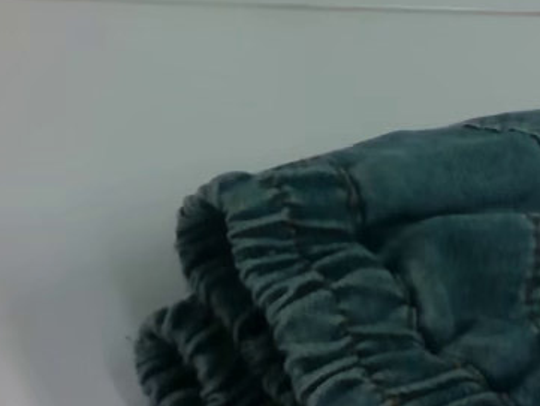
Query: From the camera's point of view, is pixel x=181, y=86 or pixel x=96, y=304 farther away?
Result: Pixel x=181, y=86.
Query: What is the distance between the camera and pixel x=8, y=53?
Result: 0.340 metres.
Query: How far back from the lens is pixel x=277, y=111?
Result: 0.357 metres.
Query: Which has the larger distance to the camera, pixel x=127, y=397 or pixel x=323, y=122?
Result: Pixel x=323, y=122.
